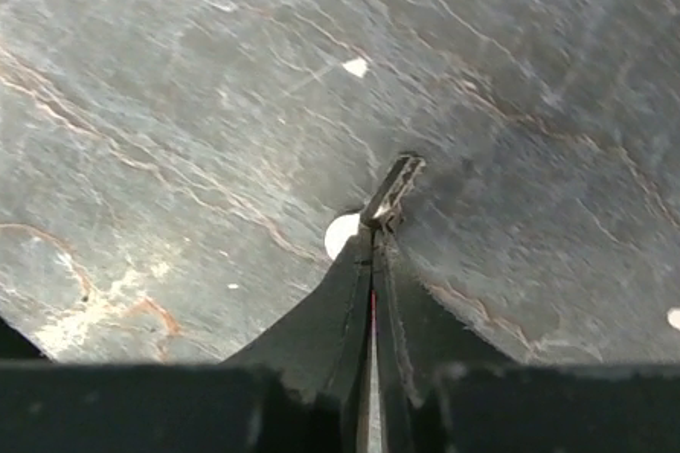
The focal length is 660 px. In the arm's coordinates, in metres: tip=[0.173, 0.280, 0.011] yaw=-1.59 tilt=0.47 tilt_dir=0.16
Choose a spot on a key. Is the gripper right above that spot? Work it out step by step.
Key: pixel (392, 191)
Going straight down, the gripper lands at: (376, 232)
Gap right in the image ~ 0.004 m
Gap up in the image ~ 0.012 m
Image right, in the arm's axes = (cos(yaw), sin(yaw)) = (cos(-1.59), sin(-1.59)) = (-0.019, -1.000)
Image up, in the arm's axes = (-sin(yaw), cos(yaw)) = (1.000, -0.019)
Move = gap right * image right + gap up * image up = 0.004 * (-0.019, -1.000) + 0.012 * (1.000, -0.019) = (0.012, -0.004) m
Goal = tip + move = (0.173, 0.280) + (0.012, -0.004) = (0.185, 0.276) m
Distance to move = sqrt(0.012**2 + (-0.004)**2) = 0.013 m
Lined up (within 0.02 m)? 0.013 < 0.02, so yes
